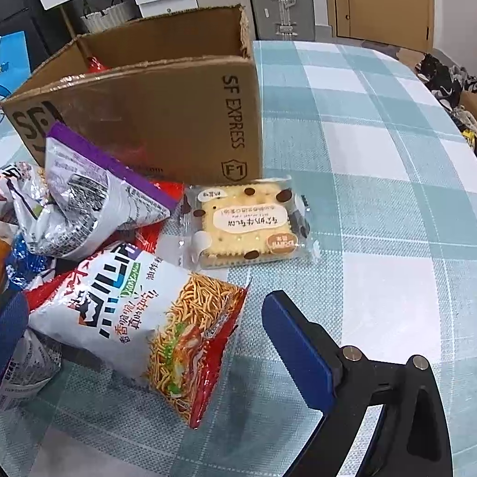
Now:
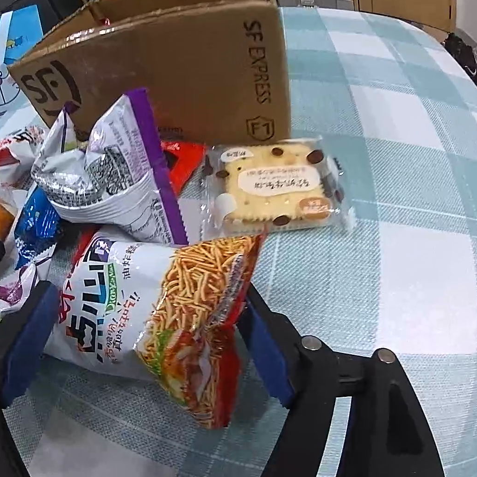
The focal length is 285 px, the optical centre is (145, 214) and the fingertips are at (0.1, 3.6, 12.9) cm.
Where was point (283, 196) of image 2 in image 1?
[253, 232]
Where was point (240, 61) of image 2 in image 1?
[218, 111]
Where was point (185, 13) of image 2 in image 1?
[170, 66]
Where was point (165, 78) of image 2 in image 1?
[149, 123]
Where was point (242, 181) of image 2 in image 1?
[217, 219]
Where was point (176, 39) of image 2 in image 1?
[162, 91]
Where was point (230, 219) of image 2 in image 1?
[206, 254]
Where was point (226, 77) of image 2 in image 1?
[204, 125]
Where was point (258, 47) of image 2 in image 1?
[234, 98]
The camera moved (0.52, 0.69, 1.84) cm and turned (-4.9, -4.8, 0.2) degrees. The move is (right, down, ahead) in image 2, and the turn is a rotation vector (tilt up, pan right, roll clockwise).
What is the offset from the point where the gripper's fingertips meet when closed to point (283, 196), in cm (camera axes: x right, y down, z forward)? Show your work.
Same point in image 1: (253, 232)
Lens distortion: too large to triangulate
Estimated depth ≈ 14.4 cm
Right of the camera ≈ 7.6 cm
Down from the camera ≈ -1.0 cm
Offset = (right, down, depth) - fingertips = (7.6, -1.0, 14.4) - (0.1, 3.6, 12.9) = (7.5, -4.6, 1.5) cm
Between the fingers? no
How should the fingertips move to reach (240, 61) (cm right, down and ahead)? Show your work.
Same point in image 1: (218, 111)
Lens distortion: too large to triangulate
Estimated depth ≈ 13.4 cm
Right of the camera ≈ 5.2 cm
Down from the camera ≈ -8.4 cm
Offset = (right, down, depth) - fingertips = (5.2, -8.4, 13.4) - (0.1, 3.6, 12.9) = (5.1, -12.0, 0.5) cm
Between the fingers? no
